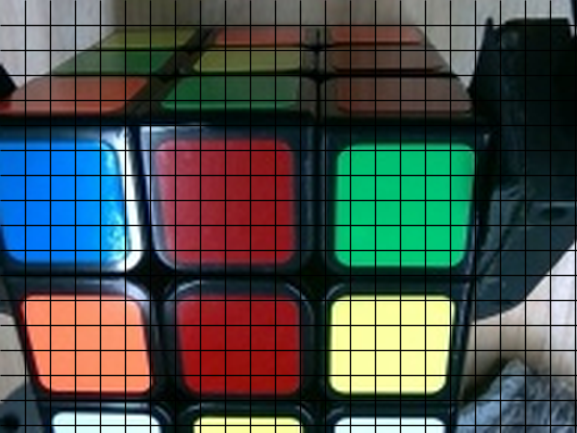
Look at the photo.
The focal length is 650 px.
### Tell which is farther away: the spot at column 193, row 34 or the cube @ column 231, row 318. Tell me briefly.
I'd go with the spot at column 193, row 34.

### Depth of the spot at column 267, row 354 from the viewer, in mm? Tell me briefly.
I'd say 77 mm.

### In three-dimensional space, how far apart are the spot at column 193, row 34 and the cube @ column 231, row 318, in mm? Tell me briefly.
It comes to 58 mm.

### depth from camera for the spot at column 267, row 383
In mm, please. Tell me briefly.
It's 78 mm away.

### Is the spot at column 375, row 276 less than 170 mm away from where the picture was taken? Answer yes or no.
yes

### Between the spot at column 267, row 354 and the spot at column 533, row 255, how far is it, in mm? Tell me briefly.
Estimated: 34 mm.

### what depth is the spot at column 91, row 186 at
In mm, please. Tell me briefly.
71 mm from the camera.

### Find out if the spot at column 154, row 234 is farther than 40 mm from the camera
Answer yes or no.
yes

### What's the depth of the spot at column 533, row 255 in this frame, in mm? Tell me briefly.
It's roughly 76 mm from the lens.

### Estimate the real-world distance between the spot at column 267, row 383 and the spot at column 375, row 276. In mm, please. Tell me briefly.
Just about 19 mm.

